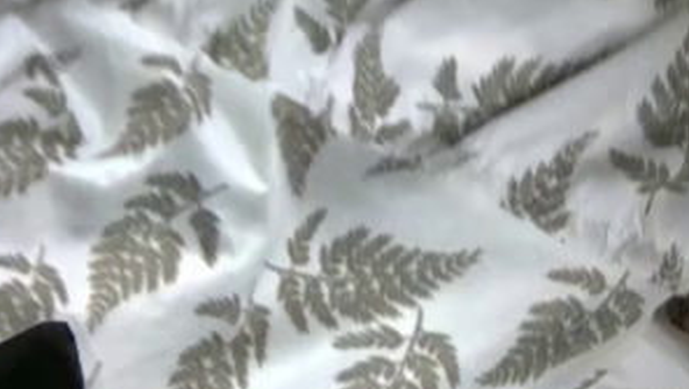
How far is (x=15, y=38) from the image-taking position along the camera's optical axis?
414mm

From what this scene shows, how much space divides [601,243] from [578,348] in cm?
4.8

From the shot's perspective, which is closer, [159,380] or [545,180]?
[545,180]

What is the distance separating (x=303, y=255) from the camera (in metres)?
0.364

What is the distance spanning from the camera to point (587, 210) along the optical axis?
317 mm

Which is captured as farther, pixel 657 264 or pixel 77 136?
pixel 77 136

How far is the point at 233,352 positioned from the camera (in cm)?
37.8

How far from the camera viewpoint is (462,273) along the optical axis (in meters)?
0.338

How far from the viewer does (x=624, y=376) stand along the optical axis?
33.3 centimetres

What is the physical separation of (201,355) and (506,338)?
14.7 centimetres

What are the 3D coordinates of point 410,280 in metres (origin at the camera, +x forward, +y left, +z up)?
(0.345, -0.031, -0.038)

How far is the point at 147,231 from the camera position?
0.388m

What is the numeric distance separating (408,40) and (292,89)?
0.067 metres

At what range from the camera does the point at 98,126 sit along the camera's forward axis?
1.322 feet

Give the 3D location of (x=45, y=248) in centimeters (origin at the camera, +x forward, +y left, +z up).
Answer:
(40.1, 14.5, -2.5)

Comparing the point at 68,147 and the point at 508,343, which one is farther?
the point at 68,147

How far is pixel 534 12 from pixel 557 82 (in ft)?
0.110

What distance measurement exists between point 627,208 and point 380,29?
0.139 meters

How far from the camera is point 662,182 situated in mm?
310

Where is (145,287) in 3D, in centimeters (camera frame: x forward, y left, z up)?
(38.9, 9.4, -4.4)

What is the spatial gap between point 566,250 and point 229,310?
6.47 inches
